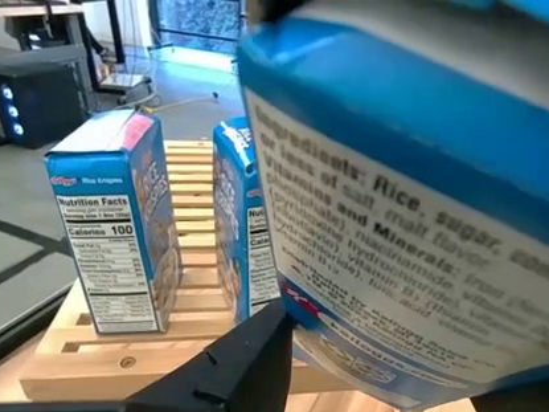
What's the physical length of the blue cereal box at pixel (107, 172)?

13.2 cm

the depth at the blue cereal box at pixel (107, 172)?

21.3 cm

